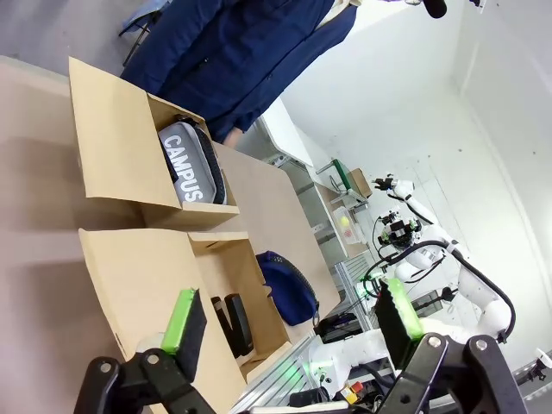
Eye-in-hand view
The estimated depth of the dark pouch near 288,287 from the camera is 77.1 cm.
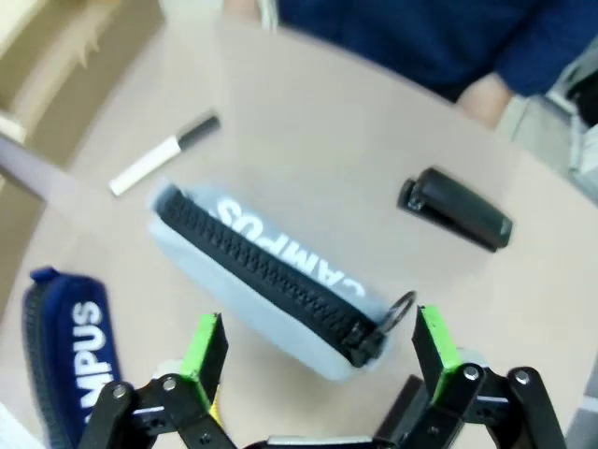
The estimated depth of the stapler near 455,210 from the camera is 28.5 cm.
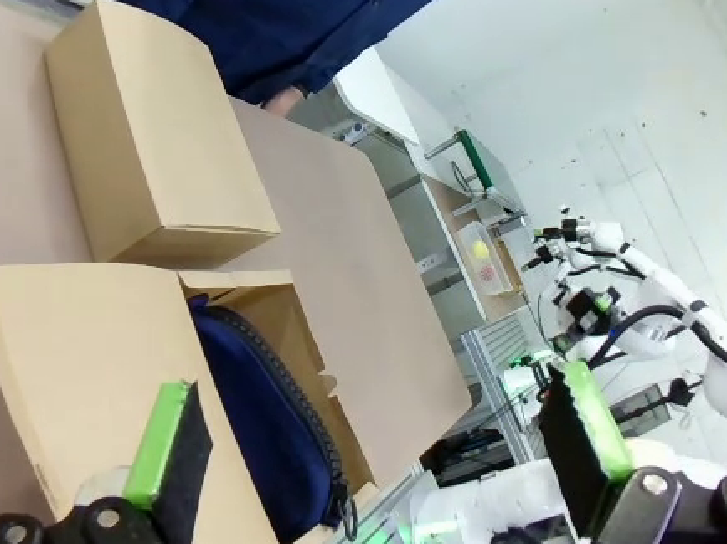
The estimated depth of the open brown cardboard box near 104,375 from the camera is 32.5 cm.
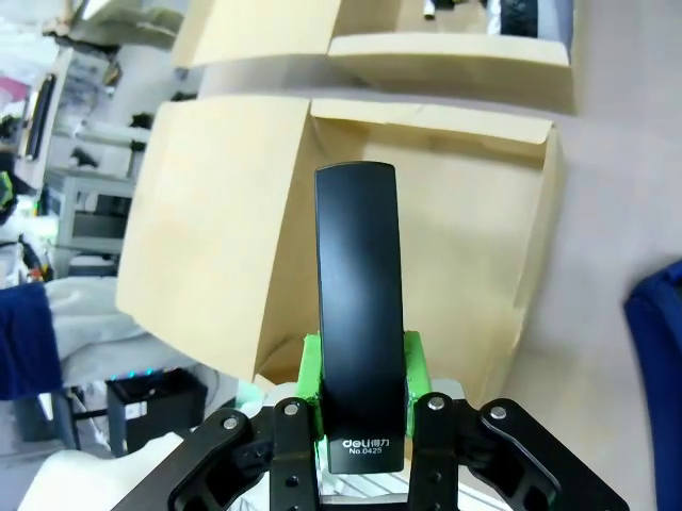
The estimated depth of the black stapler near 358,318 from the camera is 12.0 cm.
